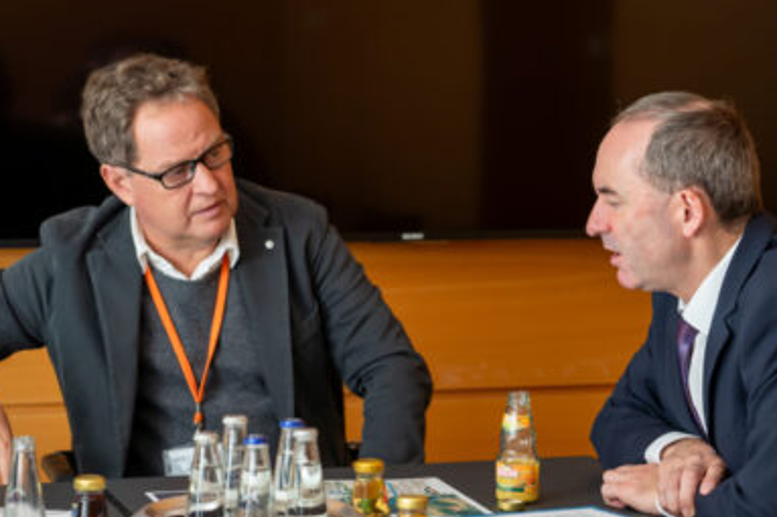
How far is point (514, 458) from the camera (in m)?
2.64
